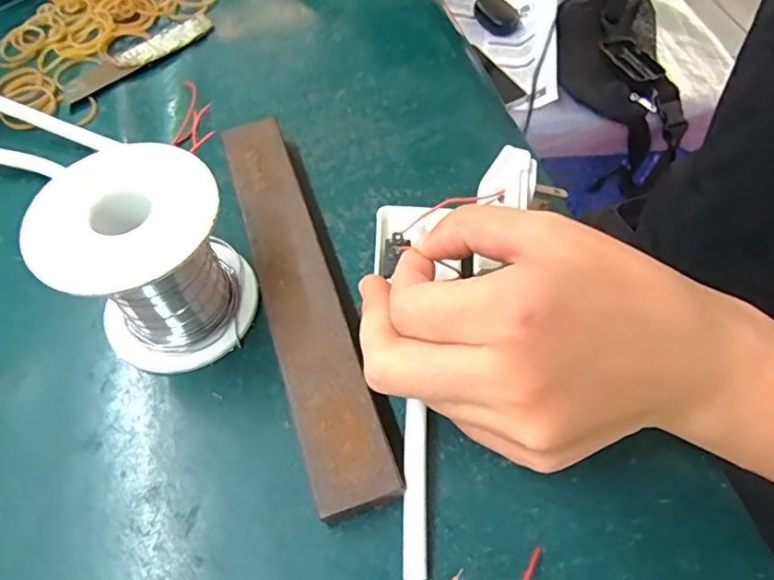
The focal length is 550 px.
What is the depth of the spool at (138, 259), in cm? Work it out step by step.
Endpoints: (23, 260), (247, 262)
Actual span ≈ 8.7 cm
Apparent span = sqrt((247 - 23)^2 + (262 - 260)^2) = 224 px
Distance from the camera = focal length * actual span / apparent span = 550 * 8.7 / 224 = 21.4 cm
